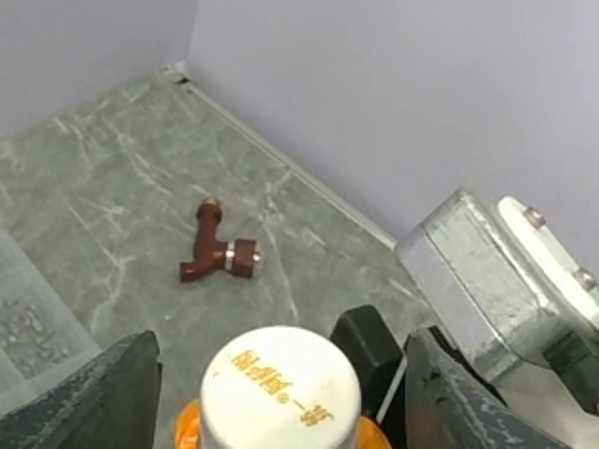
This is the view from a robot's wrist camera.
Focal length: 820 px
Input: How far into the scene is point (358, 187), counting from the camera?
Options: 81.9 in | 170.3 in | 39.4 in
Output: 39.4 in
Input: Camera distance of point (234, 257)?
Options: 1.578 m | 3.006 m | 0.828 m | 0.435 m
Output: 0.828 m
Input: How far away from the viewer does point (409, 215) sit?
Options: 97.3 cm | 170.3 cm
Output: 97.3 cm
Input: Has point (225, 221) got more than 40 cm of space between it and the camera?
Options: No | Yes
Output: Yes
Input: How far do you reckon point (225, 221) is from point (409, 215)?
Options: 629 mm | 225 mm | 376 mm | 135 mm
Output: 225 mm
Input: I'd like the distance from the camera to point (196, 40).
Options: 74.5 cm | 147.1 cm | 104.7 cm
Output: 104.7 cm
